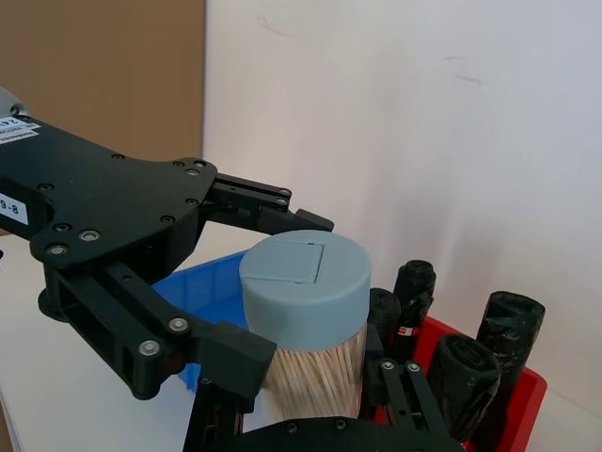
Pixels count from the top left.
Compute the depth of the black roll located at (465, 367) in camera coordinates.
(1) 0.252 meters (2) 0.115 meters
1
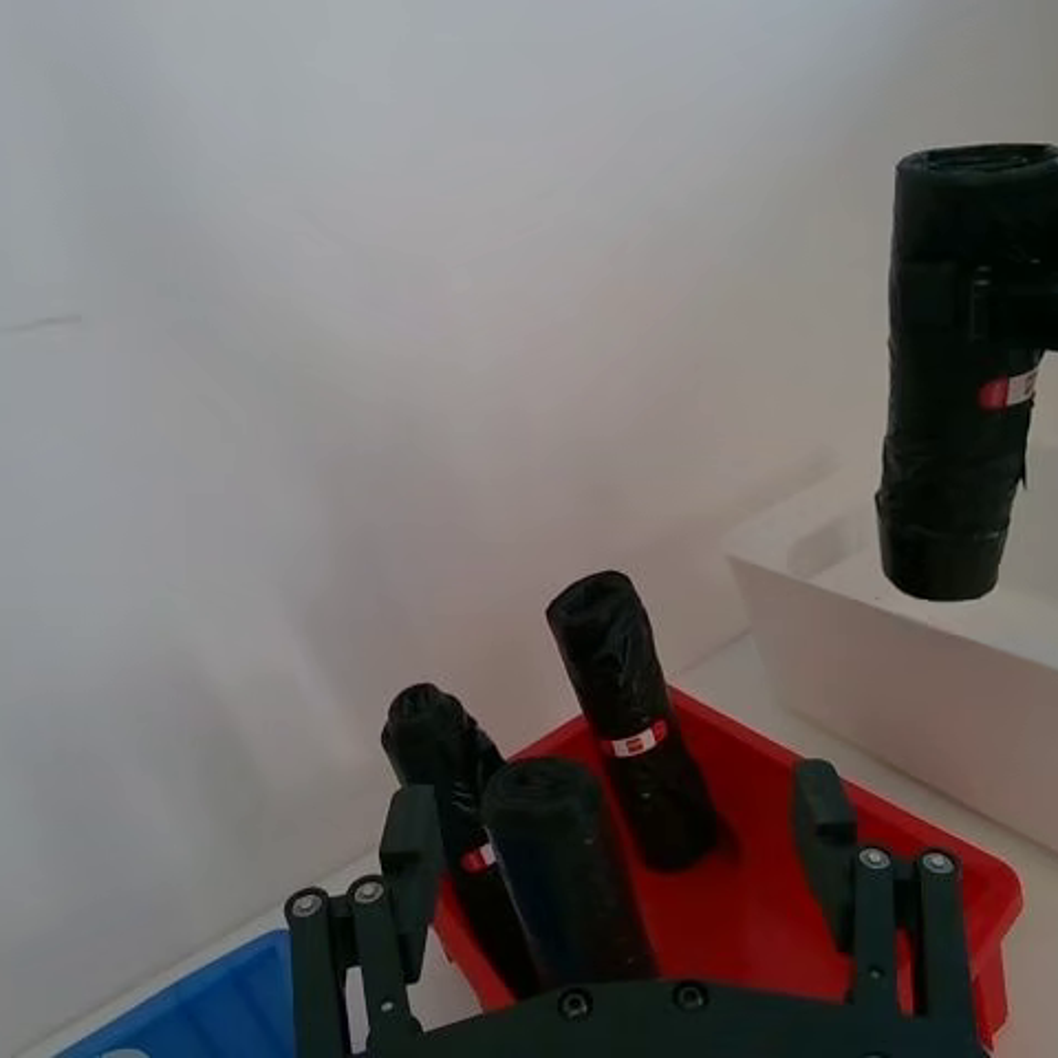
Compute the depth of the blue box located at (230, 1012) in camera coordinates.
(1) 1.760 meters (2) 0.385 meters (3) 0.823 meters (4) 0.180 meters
2
